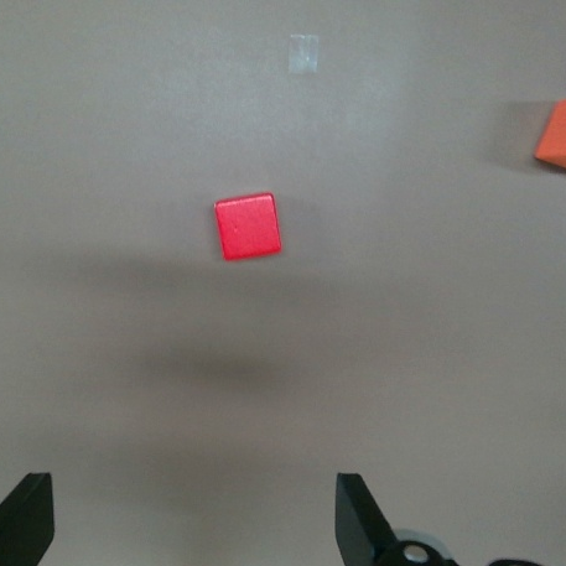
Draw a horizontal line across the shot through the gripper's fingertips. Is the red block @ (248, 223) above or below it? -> Above
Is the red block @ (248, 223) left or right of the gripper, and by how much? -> Right by 0.029 m
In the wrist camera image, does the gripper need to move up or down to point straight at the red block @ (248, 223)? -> Up
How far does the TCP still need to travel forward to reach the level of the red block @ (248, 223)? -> 0.241 m
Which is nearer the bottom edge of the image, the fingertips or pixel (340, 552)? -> Pixel (340, 552)
